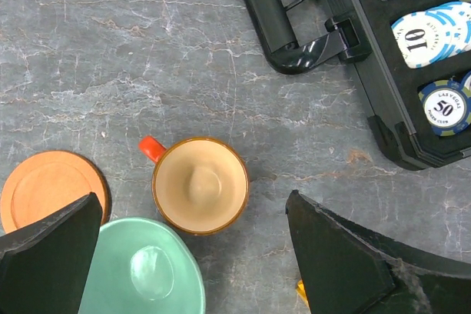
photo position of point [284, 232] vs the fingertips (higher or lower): lower
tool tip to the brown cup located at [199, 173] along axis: 0.055 m
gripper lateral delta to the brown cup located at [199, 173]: right: 0.003 m
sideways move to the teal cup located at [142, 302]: left: 0.041 m
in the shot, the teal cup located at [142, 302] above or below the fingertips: below
